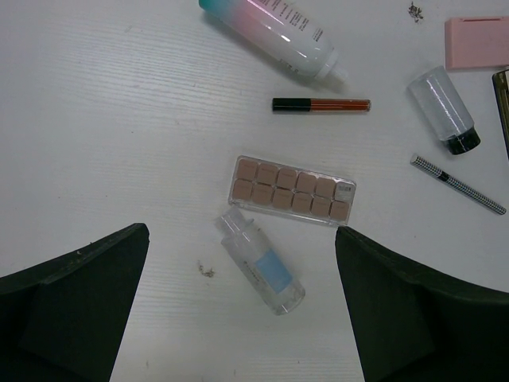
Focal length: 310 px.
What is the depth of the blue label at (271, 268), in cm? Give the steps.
Actual span ≈ 3.8 cm
Endpoints: (263, 256), (285, 287)
Apparent span = √((285 − 263)² + (287 − 256)²) = 38 px
Distance from the camera = focal length × actual span / apparent span = 310 × 3.8 / 38 = 31.0 cm
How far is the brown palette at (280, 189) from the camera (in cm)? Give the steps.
Actual span ≈ 12.6 cm
Endpoints: (233, 179), (350, 206)
Apparent span = √((350 − 233)² + (206 − 179)²) = 120 px
Distance from the camera = focal length × actual span / apparent span = 310 × 12.6 / 120 = 32.5 cm
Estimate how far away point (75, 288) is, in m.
0.091
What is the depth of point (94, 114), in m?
0.302
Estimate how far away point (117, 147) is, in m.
0.307
